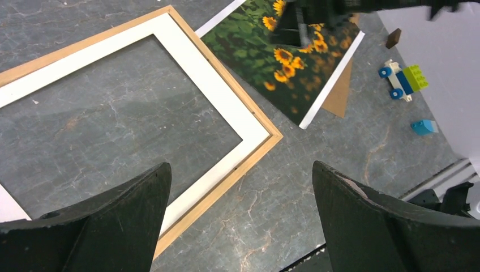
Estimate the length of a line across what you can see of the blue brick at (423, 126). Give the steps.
True size ≈ 5.7 cm
Edges: (413, 129), (436, 124)
Size in the image = √((436 − 413)² + (129 − 124)²) = 24 px
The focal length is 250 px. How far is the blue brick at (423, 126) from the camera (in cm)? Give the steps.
Distance from the camera = focal length × true size ÷ size in the image = 250 × 5.7 ÷ 24 = 59.4 cm
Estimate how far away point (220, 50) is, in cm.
49.4
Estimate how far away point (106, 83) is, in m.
0.398
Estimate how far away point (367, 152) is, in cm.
55.1
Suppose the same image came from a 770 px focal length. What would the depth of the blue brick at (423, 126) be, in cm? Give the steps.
Distance from the camera = focal length × true size ÷ size in the image = 770 × 5.7 ÷ 24 = 182.9 cm
